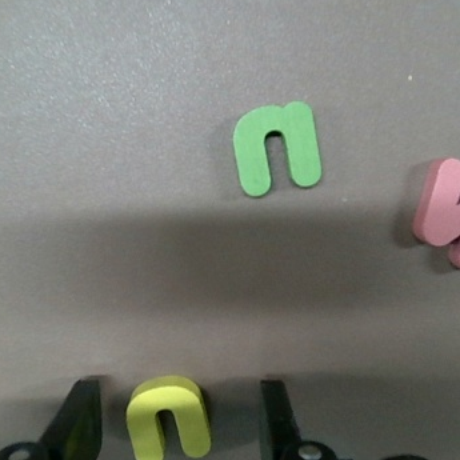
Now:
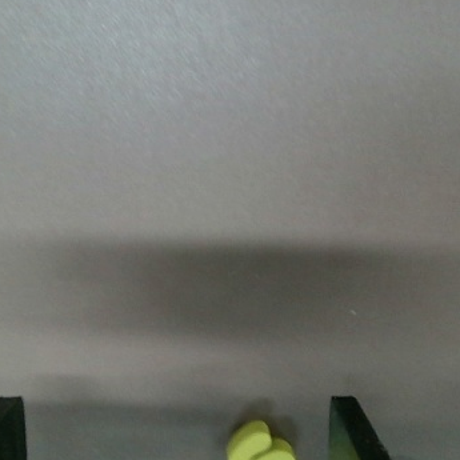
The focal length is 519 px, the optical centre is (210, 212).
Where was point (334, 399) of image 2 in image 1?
on the gripper
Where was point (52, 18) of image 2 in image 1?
out of view
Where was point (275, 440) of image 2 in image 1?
out of view
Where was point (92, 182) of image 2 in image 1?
hidden
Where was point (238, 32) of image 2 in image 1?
[135, 283]
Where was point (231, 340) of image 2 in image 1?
out of view
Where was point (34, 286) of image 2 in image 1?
out of view
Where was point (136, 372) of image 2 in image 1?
out of view
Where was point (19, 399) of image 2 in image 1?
on the gripper
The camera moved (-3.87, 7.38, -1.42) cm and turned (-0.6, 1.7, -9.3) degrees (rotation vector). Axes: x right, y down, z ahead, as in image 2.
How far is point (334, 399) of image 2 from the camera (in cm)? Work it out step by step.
In image 1: it moves with the camera, so can't triangulate
Estimated depth ≈ 14.6 cm
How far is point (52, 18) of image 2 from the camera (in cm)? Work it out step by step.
In image 1: out of view, so can't triangulate
Estimated depth ≈ 16.5 cm
